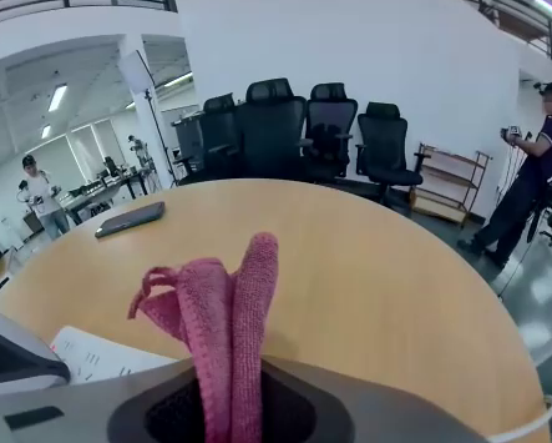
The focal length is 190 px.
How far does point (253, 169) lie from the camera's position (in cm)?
167.2

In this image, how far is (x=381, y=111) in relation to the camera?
6.526 feet

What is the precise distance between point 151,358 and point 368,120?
2.586 metres

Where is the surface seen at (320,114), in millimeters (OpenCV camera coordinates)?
(466, -1067, 1853)

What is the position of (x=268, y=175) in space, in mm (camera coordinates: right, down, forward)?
(-58, -396, 1644)

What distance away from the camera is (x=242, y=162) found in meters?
1.684

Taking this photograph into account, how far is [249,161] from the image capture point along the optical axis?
1.663m

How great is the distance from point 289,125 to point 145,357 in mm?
1620

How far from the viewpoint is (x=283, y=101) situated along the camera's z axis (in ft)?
4.616

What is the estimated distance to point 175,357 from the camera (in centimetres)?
11.8

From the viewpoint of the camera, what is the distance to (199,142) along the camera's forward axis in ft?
6.744

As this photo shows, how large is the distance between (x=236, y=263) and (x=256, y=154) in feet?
5.020

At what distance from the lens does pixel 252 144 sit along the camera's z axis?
63.08 inches

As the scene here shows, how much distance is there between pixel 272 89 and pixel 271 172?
661mm

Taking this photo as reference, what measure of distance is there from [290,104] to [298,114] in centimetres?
9.3

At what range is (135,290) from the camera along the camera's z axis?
185 millimetres

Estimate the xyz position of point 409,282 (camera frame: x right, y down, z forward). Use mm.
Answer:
(161, 64, 201)

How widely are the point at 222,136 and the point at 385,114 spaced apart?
5.888ft
